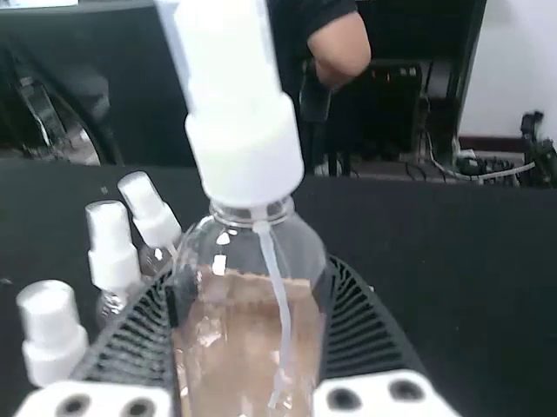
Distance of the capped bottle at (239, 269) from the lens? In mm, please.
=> 105 mm.
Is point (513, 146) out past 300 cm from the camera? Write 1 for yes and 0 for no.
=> 0
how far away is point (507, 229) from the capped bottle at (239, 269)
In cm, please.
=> 31.0 cm.
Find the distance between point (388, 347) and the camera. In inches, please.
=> 3.5 in.
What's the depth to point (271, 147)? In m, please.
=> 0.093 m.
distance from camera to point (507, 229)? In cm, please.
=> 33.6 cm.
